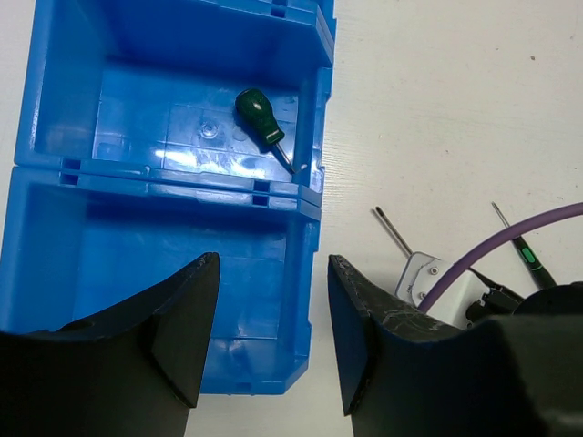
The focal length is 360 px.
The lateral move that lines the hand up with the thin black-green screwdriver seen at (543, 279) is 12.9 inches to the right.
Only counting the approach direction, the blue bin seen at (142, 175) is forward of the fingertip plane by 4.3 inches.
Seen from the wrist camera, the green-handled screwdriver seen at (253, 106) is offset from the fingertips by 1.1 inches to the left.
